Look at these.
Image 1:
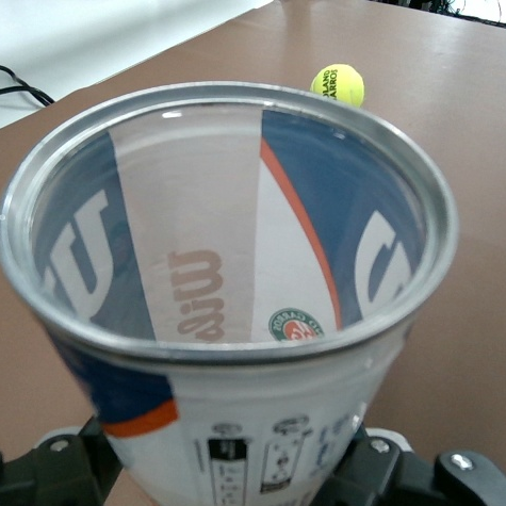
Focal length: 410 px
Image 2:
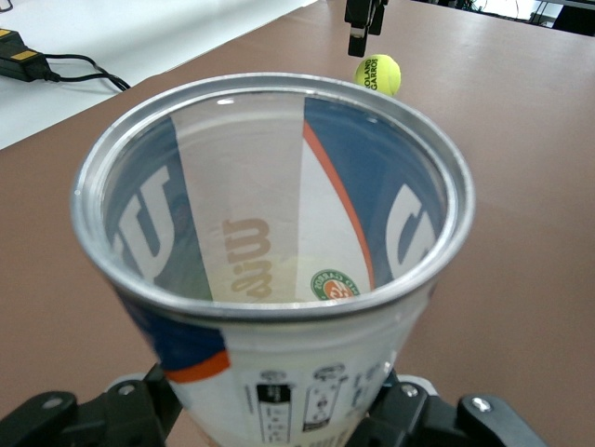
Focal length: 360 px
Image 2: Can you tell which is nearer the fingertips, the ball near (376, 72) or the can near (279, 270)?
The can.

